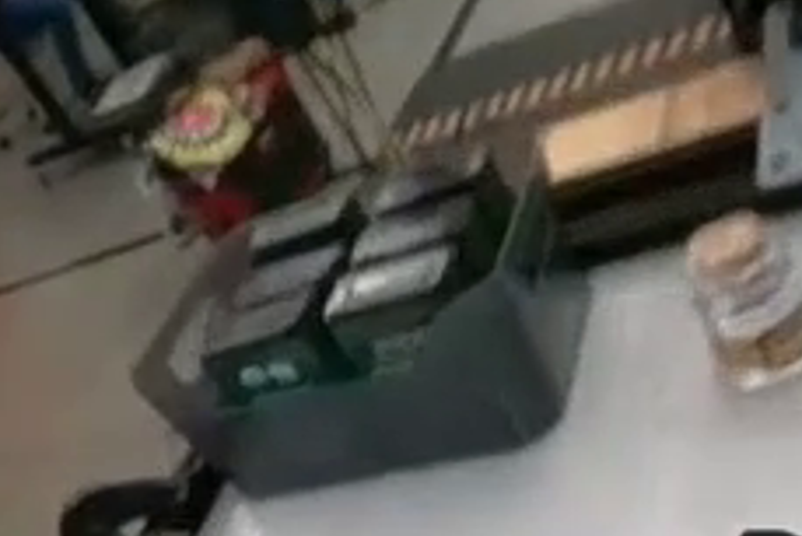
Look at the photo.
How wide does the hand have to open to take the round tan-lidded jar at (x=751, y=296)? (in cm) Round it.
Around 4 centimeters across.
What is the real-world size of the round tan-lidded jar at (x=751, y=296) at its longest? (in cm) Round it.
Estimated 7 centimeters.
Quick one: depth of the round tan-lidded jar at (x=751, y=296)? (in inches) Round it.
Estimated at 17 inches.
